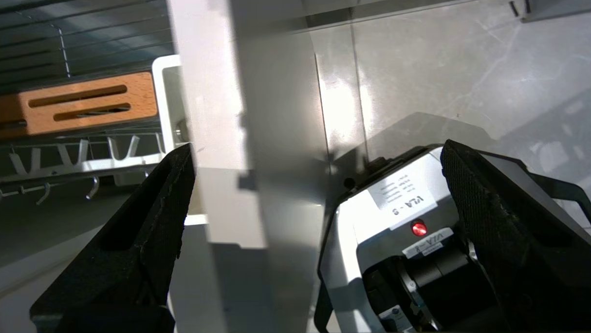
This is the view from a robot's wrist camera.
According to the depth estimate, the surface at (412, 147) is 83.2cm from the camera.
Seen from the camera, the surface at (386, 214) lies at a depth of 62.1cm.
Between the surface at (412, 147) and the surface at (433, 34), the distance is 28.7cm.
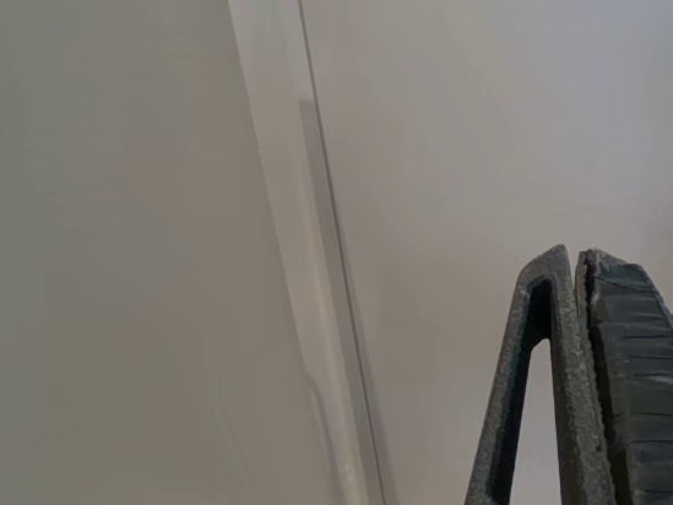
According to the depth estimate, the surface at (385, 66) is 61.1cm from the camera.
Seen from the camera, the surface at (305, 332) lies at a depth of 81.4cm.
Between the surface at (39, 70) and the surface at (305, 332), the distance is 39.9cm.
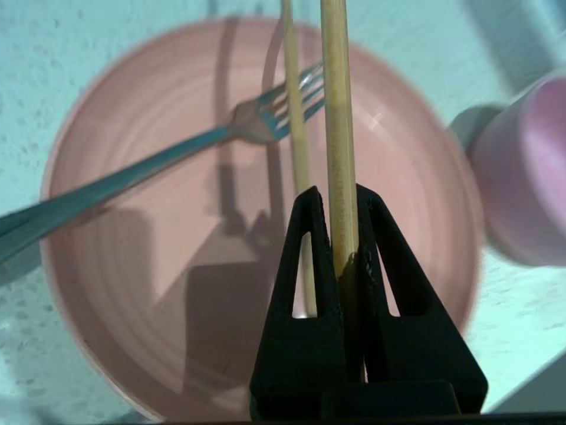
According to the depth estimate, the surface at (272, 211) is 21.2cm from the camera.
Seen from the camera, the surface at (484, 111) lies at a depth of 27.5cm.
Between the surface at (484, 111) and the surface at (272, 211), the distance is 18.4cm.
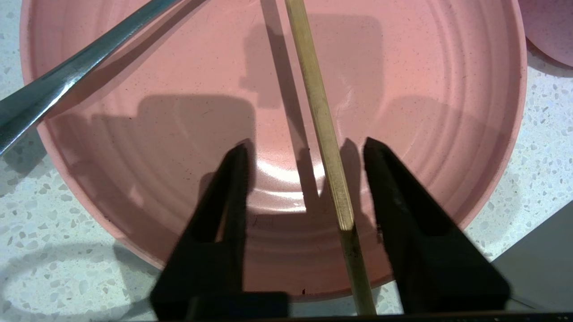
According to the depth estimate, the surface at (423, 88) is 15.2cm from the camera.
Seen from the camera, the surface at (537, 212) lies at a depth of 16.3cm.
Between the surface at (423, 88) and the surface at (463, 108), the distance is 2.2cm.
